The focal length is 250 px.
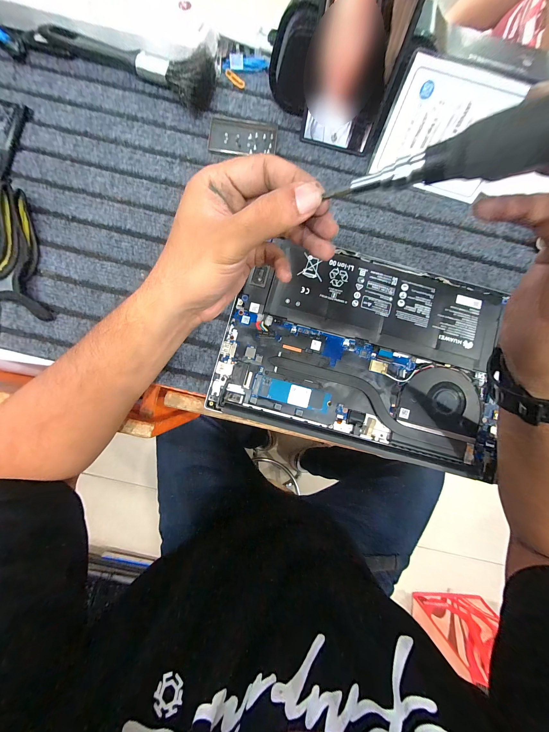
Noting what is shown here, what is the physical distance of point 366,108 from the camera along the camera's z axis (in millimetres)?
260

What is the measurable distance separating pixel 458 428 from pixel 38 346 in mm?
472

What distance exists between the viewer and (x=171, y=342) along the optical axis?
0.207 meters

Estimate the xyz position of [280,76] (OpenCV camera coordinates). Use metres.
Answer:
(0.007, -0.318, 0.271)

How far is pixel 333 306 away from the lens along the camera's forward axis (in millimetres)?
271

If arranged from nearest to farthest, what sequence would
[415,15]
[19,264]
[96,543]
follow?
[415,15], [19,264], [96,543]

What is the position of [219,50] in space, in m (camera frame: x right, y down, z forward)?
(-0.067, -0.380, 0.297)

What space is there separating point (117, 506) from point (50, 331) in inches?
36.82

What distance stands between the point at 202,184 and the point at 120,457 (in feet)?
3.456

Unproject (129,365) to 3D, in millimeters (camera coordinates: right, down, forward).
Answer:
(-116, -1, 196)

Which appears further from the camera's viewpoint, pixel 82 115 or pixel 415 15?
pixel 82 115

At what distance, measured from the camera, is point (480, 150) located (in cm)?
9.7

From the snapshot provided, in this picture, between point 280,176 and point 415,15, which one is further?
point 415,15

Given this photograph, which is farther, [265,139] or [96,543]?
[96,543]

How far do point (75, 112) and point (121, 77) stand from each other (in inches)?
2.78

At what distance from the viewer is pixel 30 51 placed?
0.297 m

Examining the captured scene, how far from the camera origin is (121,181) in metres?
0.292

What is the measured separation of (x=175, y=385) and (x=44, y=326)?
0.161 m

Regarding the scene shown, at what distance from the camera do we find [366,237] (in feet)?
0.968

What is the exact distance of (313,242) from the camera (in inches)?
6.62

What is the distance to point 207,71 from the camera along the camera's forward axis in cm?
28.2

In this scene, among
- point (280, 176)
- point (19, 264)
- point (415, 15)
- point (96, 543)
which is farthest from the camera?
point (96, 543)

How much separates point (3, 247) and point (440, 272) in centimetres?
49.4
